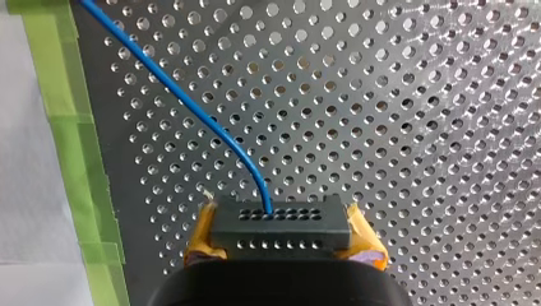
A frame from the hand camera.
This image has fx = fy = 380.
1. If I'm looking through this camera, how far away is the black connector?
Approximately 11.4 cm
